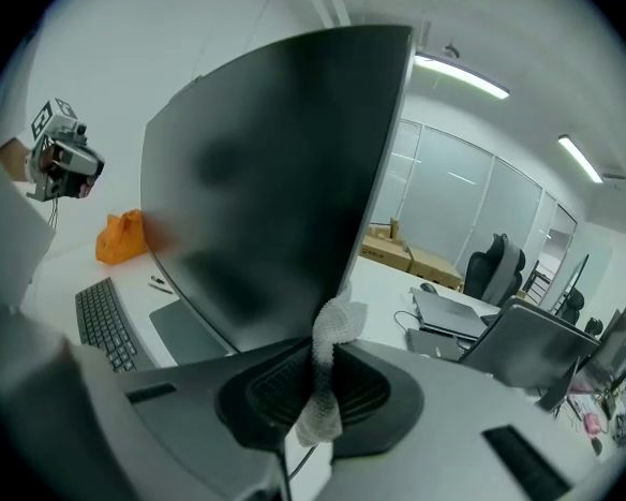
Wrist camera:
**point (319, 225) vs point (393, 222), which is further away**
point (393, 222)

**Identify the one closer to the camera: point (398, 305) or point (408, 117).**
point (398, 305)

**How far away from the viewer does point (401, 203) sit? Measure in centimeters. Round it. Just the number.**
223

**How much distance separates the camera from point (206, 206)? Measure in centimeters. Round it. Just the number.**
13

**Is point (412, 246) at less than 100cm from the camera? Answer yes or no.**
No

